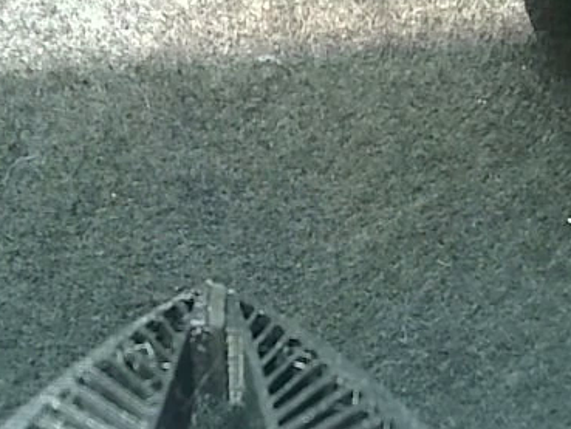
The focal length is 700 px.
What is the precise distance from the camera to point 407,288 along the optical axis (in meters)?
0.146

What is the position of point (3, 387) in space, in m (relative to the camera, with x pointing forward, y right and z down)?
(0.145, -0.059, 0.036)

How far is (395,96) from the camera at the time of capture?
149 mm

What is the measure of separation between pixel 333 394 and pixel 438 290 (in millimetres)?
51

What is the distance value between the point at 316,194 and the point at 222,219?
0.021m

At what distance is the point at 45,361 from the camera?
0.478ft

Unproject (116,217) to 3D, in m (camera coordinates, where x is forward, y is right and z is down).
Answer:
(0.148, -0.036, 0.001)

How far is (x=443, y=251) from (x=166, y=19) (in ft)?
0.252

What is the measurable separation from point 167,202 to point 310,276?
0.111 ft

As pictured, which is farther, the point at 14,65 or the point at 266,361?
the point at 14,65

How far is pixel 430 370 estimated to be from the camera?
145 mm

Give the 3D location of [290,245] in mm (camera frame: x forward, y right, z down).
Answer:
(147, 1, 6)

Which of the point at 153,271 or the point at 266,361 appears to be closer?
the point at 266,361

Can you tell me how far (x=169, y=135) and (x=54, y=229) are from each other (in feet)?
0.104

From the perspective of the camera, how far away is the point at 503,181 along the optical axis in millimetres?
147

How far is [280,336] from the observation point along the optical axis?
11.5cm

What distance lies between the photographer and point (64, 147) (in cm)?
14.9

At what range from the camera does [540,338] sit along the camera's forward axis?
0.145 m

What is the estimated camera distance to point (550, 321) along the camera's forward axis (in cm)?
14.5
